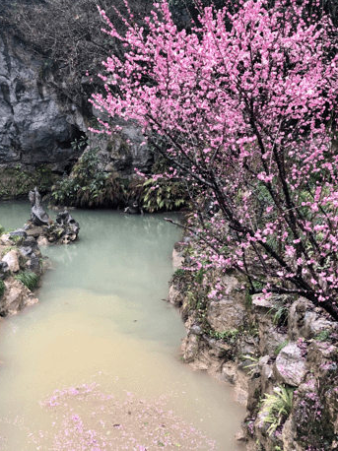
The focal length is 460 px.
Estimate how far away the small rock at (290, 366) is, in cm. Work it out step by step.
Edges: (290, 341), (291, 385)
Real span ~ 37.3 cm
Span in pixels = sqrt((291 - 290)**2 + (385 - 341)**2) = 44 px
Distance = focal length * real span / span in pixels = 460 * 37.3 / 44 = 390.0 cm
